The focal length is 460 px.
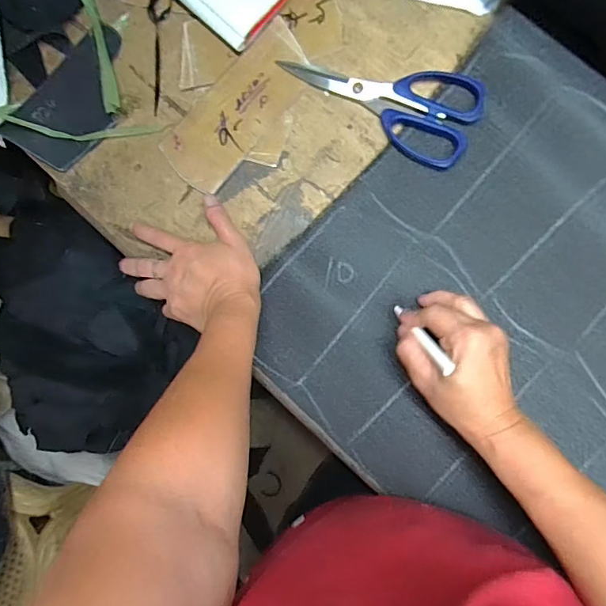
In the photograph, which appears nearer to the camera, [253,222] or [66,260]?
[253,222]

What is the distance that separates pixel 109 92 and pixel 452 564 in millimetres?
494

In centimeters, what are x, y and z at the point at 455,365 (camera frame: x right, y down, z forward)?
(10.9, 4.6, 33.1)

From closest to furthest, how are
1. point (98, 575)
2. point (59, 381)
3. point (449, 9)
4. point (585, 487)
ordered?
point (98, 575)
point (585, 487)
point (449, 9)
point (59, 381)

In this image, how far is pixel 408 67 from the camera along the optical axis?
0.43m

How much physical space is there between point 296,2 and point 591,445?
478 millimetres

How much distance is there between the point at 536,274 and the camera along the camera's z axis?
40.3 cm

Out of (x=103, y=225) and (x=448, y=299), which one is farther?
(x=103, y=225)

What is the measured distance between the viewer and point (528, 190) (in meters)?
0.40

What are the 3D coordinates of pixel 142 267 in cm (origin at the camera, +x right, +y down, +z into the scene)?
(-15.1, -3.3, 43.1)

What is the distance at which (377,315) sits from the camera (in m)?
0.41

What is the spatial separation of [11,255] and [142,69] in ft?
1.11

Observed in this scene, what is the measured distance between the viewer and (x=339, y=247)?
42.4 centimetres

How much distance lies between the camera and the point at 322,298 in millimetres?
419

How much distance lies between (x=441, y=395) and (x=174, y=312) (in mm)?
241

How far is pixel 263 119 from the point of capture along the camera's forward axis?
1.438ft

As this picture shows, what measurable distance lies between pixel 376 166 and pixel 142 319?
1.210 ft

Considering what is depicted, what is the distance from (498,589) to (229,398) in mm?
186

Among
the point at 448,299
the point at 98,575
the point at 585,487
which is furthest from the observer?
the point at 448,299

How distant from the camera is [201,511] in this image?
0.748 feet

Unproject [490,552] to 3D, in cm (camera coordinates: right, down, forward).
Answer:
(12.7, 17.0, 30.8)

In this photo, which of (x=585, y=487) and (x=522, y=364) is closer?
(x=585, y=487)

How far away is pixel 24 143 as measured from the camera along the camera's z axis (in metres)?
0.46
